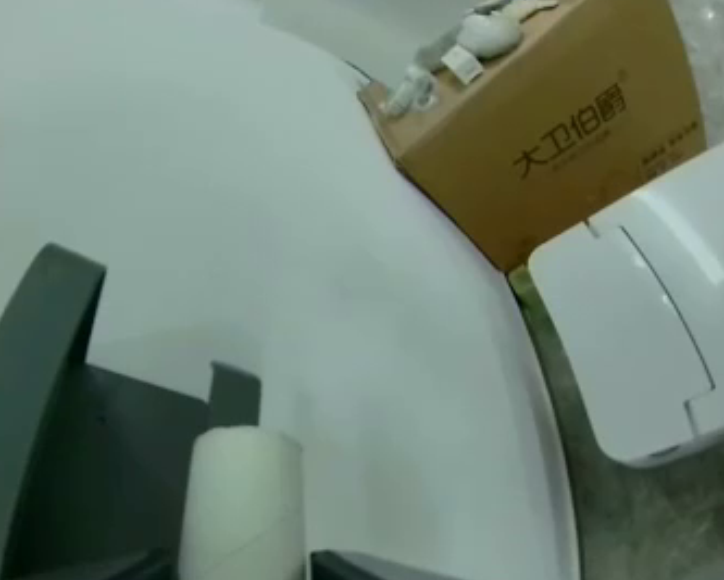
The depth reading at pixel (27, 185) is 15 cm.
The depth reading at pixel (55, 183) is 17 cm.
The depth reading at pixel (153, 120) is 27 cm.
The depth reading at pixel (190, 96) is 34 cm.
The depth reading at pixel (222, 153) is 31 cm.
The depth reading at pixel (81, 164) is 19 cm.
